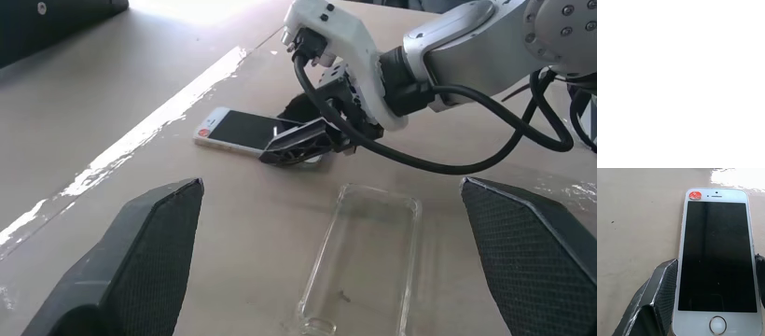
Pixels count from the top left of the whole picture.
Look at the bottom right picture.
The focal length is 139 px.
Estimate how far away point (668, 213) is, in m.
0.134
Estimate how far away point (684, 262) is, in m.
0.101
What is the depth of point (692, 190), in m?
0.130
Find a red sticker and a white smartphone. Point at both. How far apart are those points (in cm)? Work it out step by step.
Red sticker: at (694, 194), depth ≈ 12.8 cm
White smartphone: at (716, 262), depth ≈ 10.2 cm
Gap in the image plane ≈ 6.4 cm
Depth gap = 12.8 - 10.2 = 2.6 cm
Straight-line distance = √(gap in the image plane² + depth gap²) = √(6.4² + 2.6²) = 6.9 cm
